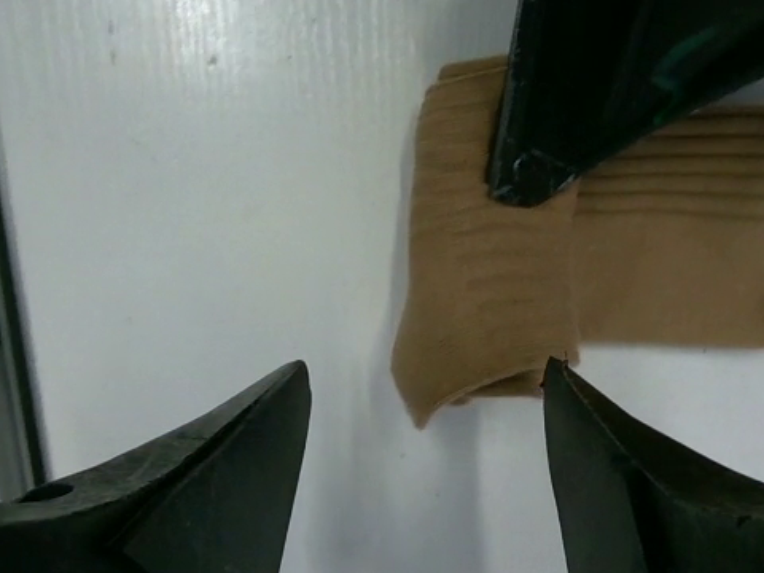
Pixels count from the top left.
Forward gap along the approach axis between gripper tips and the tan sock at pixel [742, 226] (millimetres)?
Answer:
63 millimeters
Sideways move to line up with the tan sock at pixel [742, 226], please. Answer in millimetres.
Answer:
99 millimeters to the right
